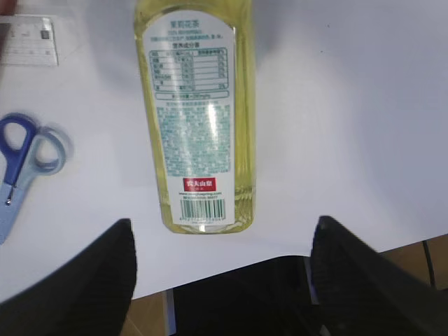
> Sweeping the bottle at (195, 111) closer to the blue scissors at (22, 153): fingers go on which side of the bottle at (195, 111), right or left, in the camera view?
right
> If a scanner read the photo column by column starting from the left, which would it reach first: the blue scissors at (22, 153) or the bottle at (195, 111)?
the blue scissors
